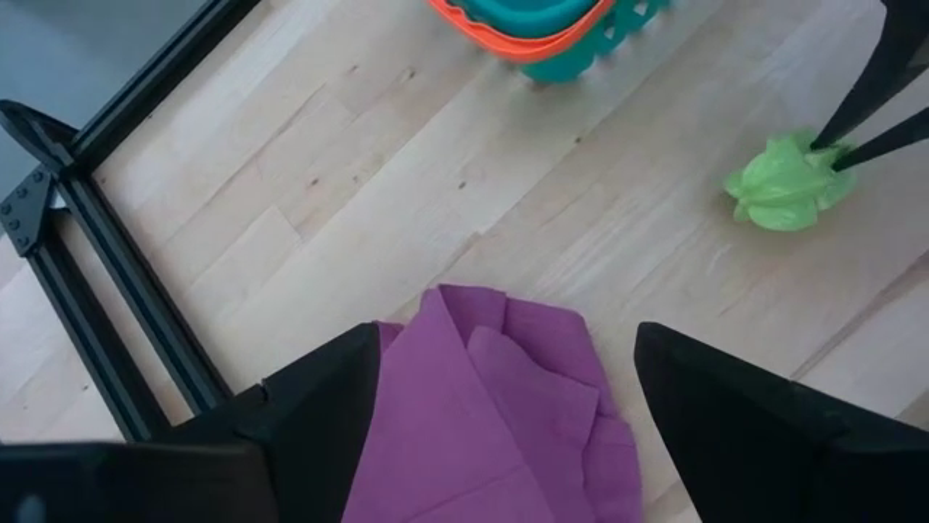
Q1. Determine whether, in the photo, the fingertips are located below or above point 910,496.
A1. above

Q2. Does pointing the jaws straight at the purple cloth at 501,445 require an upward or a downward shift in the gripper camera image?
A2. down

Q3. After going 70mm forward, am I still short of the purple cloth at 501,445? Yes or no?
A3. yes

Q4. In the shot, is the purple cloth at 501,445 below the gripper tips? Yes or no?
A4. yes

